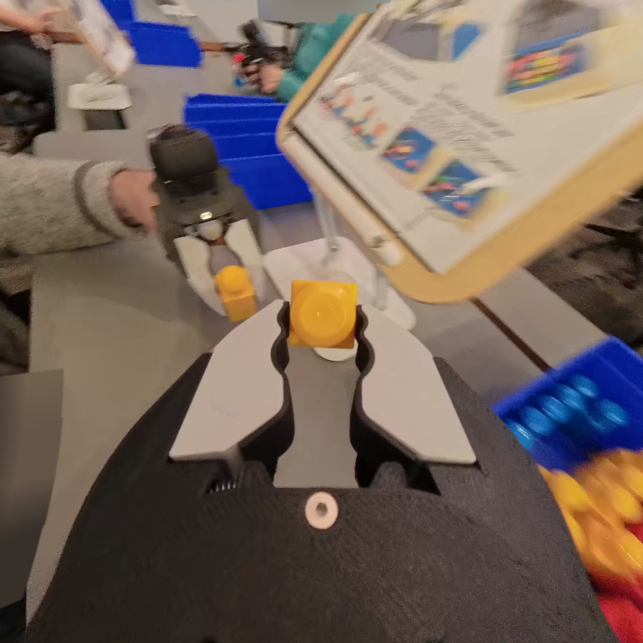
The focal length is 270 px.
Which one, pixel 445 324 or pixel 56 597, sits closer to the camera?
pixel 56 597

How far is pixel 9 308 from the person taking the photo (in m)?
0.455

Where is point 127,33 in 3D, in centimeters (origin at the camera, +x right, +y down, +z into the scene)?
(-83.3, -123.8, 116.0)

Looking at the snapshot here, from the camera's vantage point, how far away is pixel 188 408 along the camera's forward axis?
7.4 centimetres

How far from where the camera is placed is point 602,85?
0.569 ft

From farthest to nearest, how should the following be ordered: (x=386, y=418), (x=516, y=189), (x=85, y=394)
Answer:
(x=85, y=394), (x=516, y=189), (x=386, y=418)

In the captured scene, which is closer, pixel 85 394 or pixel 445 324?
pixel 85 394

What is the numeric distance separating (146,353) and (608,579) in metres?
0.507

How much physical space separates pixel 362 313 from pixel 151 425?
84 mm

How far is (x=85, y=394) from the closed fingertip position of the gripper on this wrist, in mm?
301

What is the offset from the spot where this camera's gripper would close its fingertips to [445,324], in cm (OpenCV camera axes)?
(19.1, 1.2, 27.1)

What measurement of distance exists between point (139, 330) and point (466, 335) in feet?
1.485

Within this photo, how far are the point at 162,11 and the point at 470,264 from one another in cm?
259.6

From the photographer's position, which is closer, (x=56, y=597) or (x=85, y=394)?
(x=56, y=597)

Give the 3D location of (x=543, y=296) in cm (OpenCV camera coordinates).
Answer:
(40.1, -4.5, 48.8)

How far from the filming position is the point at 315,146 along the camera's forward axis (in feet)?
1.007

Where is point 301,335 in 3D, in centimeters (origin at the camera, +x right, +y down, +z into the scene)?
(-0.8, 0.6, 11.0)

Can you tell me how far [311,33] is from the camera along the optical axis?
1043 mm

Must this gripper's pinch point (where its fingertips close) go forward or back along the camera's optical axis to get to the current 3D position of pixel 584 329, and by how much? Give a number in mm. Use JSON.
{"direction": "forward", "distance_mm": 309}

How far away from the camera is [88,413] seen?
277mm

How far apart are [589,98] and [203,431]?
0.289 meters

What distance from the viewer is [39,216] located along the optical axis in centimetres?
33.3

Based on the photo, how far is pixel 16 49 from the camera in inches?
55.31

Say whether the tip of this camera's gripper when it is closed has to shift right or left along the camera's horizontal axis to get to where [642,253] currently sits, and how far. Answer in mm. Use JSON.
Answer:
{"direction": "right", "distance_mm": 2260}

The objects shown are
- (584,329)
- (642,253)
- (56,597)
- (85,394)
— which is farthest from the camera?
(642,253)

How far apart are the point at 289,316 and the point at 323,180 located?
19.3 centimetres

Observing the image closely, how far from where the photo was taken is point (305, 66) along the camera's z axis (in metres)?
1.111
